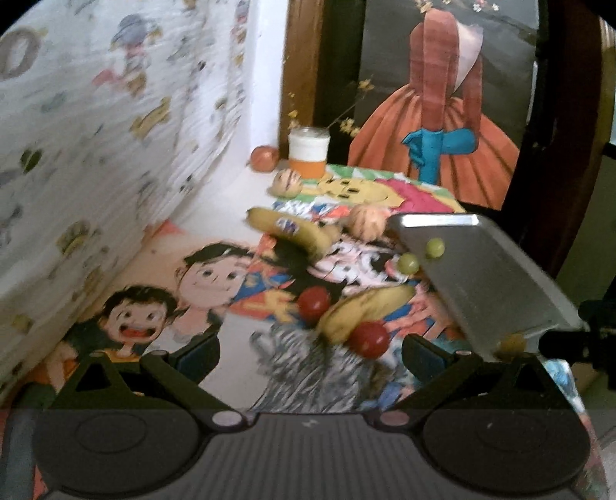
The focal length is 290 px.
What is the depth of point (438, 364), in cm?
9.7
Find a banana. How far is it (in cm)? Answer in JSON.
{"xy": [373, 304], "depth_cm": 23.9}
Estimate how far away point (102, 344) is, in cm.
18.7
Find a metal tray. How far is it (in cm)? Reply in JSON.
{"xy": [492, 289], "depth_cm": 30.7}
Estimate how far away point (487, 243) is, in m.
0.39
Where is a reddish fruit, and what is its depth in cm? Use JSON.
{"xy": [369, 340], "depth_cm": 21.1}
